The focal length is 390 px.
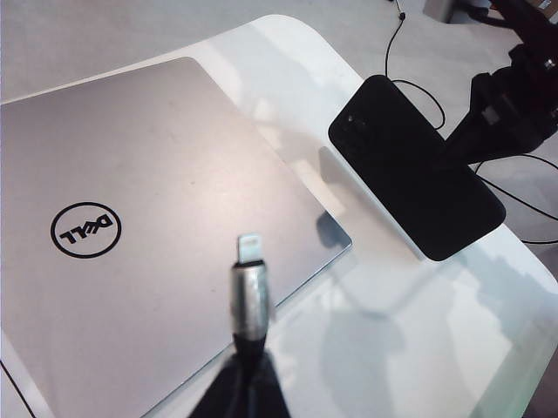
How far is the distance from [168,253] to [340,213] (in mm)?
163

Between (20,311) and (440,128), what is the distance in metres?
1.71

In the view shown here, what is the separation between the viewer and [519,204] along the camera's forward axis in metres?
1.60

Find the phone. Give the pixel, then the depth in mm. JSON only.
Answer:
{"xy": [414, 165], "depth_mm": 329}

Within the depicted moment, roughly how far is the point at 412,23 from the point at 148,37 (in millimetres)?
1384

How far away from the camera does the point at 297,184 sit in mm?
335

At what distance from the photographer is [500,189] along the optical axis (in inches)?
63.19

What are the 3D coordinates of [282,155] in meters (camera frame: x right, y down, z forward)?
(-0.004, -0.052, 0.371)

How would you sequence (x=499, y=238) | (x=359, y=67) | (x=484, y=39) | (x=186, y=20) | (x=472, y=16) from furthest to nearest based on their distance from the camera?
(x=484, y=39) → (x=359, y=67) → (x=186, y=20) → (x=499, y=238) → (x=472, y=16)

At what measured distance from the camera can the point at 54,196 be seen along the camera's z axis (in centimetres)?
25.7

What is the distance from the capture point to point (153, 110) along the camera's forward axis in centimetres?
32.0

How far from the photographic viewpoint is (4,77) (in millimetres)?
1077

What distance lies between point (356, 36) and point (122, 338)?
6.043ft

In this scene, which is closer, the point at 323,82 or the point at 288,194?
the point at 288,194

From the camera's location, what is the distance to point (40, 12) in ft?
4.05

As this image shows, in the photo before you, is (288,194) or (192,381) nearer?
(192,381)

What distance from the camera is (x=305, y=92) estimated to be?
1.409 ft

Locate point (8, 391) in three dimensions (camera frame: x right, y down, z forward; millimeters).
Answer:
(-140, 92, 199)
